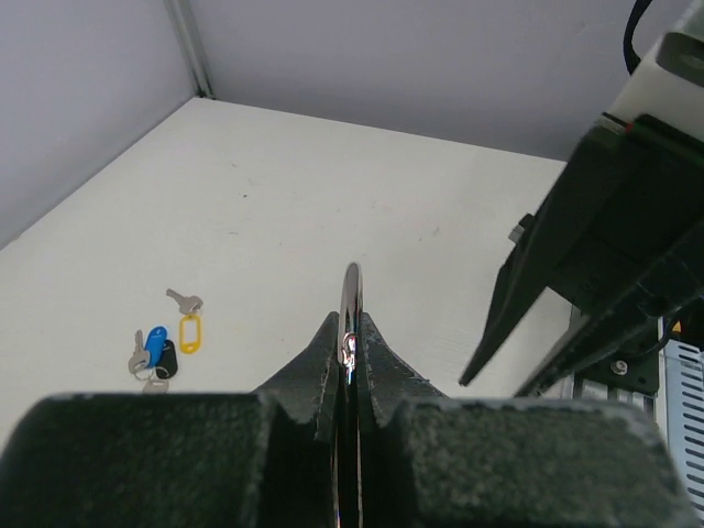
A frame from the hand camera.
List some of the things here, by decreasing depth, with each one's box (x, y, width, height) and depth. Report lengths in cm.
- silver key: [166, 288, 38, 28], 49.0 cm
- yellow key tag: [179, 315, 22, 39], 47.2 cm
- blue key fob: [144, 327, 23, 40], 45.9 cm
- silver key: [128, 330, 23, 44], 44.7 cm
- black key fob: [155, 339, 23, 41], 43.8 cm
- silver key: [143, 378, 26, 16], 42.8 cm

